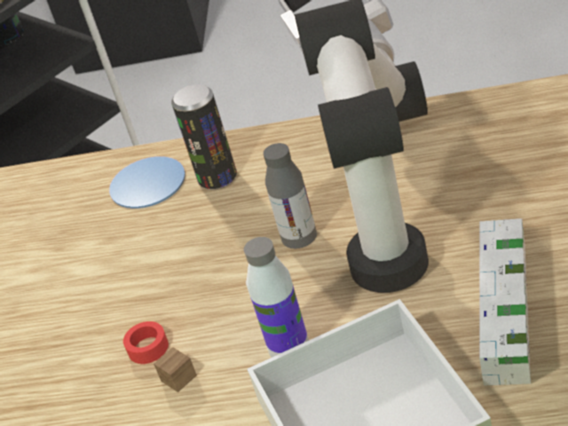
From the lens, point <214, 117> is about 139cm away.
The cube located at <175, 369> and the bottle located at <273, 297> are 14cm apart.
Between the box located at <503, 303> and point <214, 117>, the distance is 45cm.
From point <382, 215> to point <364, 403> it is 20cm.
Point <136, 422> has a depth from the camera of 118cm.
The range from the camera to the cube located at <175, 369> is 119cm.
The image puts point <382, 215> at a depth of 119cm.
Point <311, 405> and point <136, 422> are 19cm apart.
